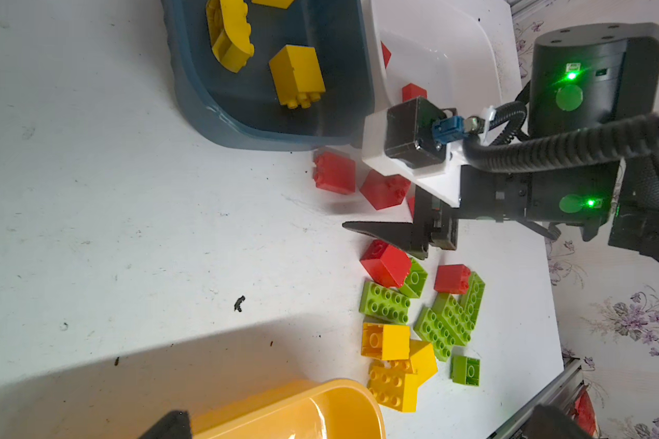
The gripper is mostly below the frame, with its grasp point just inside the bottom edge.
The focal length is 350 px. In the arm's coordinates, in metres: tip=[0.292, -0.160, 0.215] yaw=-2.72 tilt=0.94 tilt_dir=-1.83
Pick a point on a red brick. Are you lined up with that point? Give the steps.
Red brick: pixel (335, 173)
Going straight down, the gripper lands at: (178, 353)
Gap right in the image ≈ 0.123 m
Gap up in the image ≈ 0.151 m
Image right, in the arm's axes = (cos(yaw), sin(yaw)) = (cos(-2.72), sin(-2.72)) = (-0.912, -0.409)
Image up, in the arm's axes = (-sin(yaw), cos(yaw)) = (0.409, -0.912)
Move = gap right × image right + gap up × image up = 0.123 × (-0.912, -0.409) + 0.151 × (0.409, -0.912) = (-0.050, -0.188) m
Target = tip + move = (0.292, -0.160) + (-0.050, -0.188) = (0.242, -0.348) m
Distance to move = √((-0.050)² + (-0.188)²) = 0.195 m
Lined up (within 0.02 m)? 0.195 ≥ 0.02, so no
